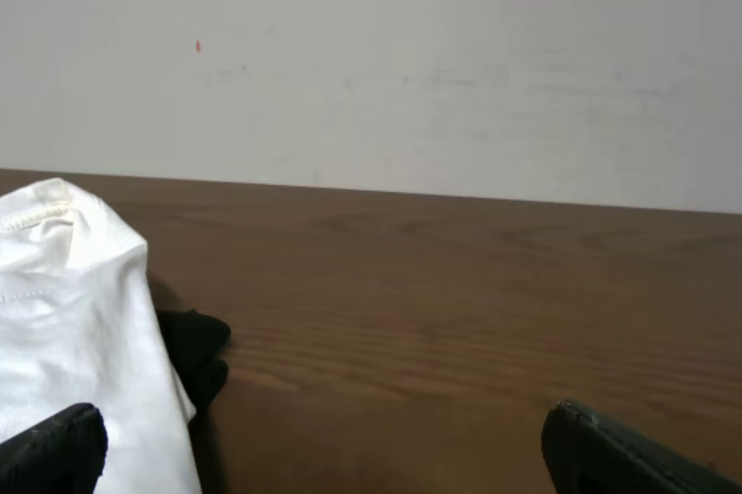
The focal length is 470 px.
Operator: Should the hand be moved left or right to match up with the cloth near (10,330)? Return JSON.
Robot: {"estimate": "left"}
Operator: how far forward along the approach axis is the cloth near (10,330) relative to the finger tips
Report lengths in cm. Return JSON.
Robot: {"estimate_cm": 10.4}
